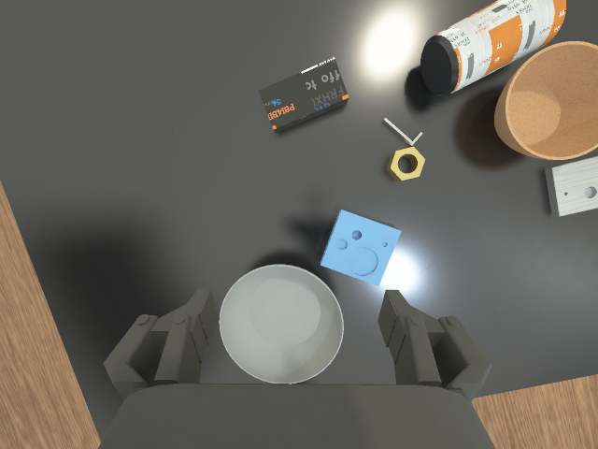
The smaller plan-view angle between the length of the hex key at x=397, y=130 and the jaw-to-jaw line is 40°.
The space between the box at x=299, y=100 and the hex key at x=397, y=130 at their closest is 5 cm.
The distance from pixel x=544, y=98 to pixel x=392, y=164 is 20 cm.
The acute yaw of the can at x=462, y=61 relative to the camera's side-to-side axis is 26°.
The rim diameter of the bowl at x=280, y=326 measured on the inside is 16 cm.
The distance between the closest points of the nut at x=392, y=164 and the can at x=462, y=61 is 7 cm.
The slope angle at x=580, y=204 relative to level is 0°.
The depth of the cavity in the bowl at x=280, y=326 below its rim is 4 cm.
